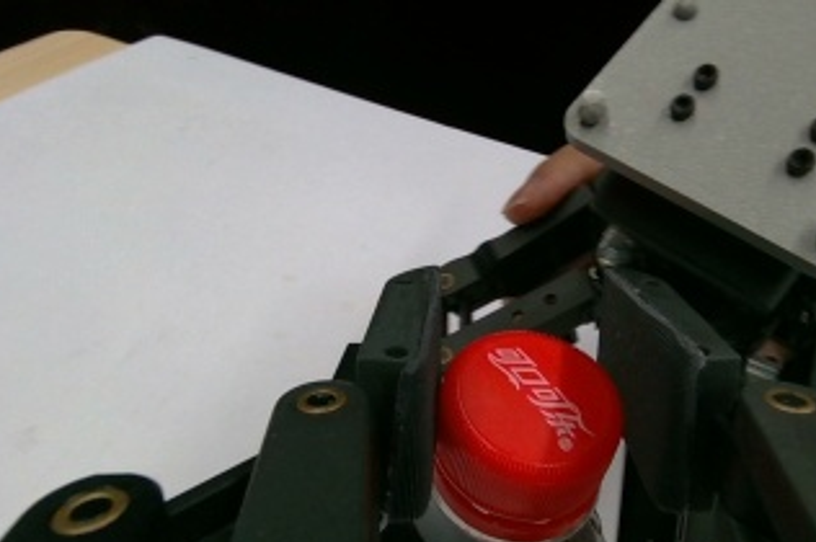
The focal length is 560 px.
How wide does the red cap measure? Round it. About 0.03 metres across.
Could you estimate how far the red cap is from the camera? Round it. Roughly 0.09 metres from the viewpoint.
